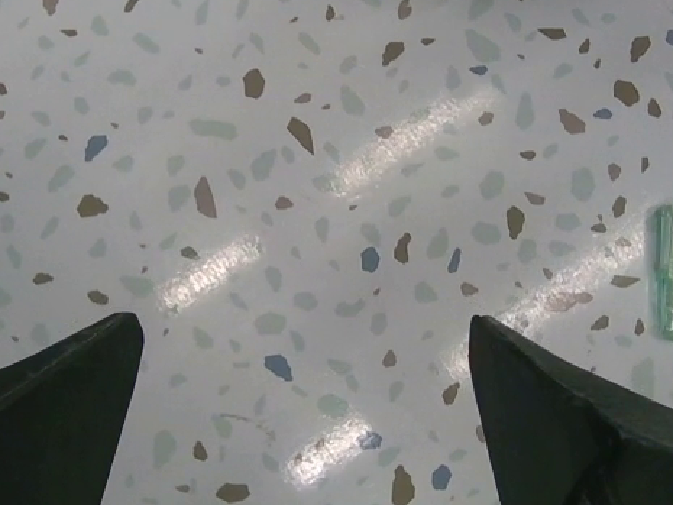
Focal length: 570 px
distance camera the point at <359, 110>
About 360 millimeters.
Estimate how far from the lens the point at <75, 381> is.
About 110 millimeters.
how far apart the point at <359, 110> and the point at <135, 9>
About 161 millimeters.
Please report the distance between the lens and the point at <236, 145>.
About 360 millimeters.
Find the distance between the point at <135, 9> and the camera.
About 359 millimeters.
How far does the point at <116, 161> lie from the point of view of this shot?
About 360 millimeters.
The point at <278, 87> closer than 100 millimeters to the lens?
No.
